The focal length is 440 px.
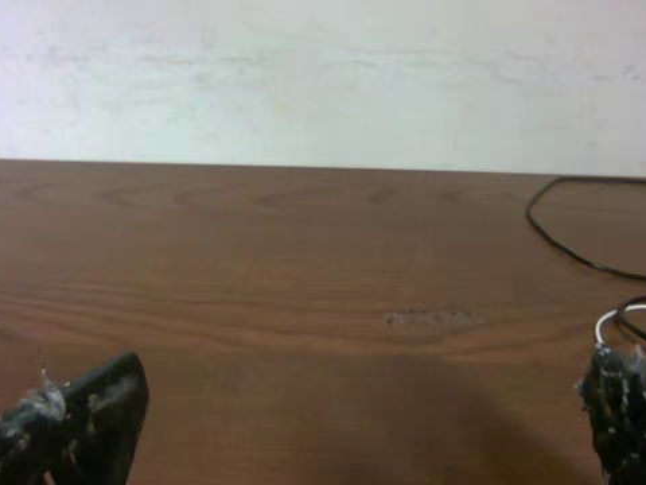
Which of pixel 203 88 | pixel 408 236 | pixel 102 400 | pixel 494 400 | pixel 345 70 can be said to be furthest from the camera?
pixel 203 88

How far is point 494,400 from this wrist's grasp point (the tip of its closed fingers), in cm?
22.7

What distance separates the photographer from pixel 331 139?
1.966 ft

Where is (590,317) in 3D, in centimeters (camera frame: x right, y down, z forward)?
(22.1, 6.2, 34.3)

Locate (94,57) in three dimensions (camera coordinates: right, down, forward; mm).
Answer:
(-292, -238, 581)

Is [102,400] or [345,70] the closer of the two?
[102,400]

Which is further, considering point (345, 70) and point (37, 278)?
point (345, 70)

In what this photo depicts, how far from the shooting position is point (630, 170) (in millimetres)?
567

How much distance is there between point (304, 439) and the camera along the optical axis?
26.7 centimetres

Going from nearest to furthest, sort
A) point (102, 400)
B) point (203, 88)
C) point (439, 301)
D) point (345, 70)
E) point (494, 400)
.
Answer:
point (102, 400)
point (494, 400)
point (439, 301)
point (345, 70)
point (203, 88)

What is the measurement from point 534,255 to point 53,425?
1.418 feet

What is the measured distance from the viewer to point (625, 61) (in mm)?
500

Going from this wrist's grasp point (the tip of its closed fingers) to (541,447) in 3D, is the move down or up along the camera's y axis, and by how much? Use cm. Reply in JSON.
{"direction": "down", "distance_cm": 8.9}

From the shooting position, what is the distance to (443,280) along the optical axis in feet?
1.288

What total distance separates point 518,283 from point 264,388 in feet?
0.790

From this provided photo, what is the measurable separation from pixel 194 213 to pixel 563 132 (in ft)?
1.576

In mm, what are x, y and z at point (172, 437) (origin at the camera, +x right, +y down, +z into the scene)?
(-91, 119, 273)

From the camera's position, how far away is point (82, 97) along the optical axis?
2.007 feet

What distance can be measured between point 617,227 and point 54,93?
730 mm

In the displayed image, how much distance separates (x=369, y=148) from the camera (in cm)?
60.0

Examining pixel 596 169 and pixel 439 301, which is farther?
pixel 596 169

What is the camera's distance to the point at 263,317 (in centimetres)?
36.0

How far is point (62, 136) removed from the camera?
2.124ft

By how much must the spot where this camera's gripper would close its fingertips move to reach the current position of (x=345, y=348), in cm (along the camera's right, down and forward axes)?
(1.0, 4.5, 23.4)

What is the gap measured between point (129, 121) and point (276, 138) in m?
0.204

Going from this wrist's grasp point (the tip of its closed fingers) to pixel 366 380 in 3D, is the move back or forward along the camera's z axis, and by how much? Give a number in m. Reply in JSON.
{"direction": "forward", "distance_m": 0.207}
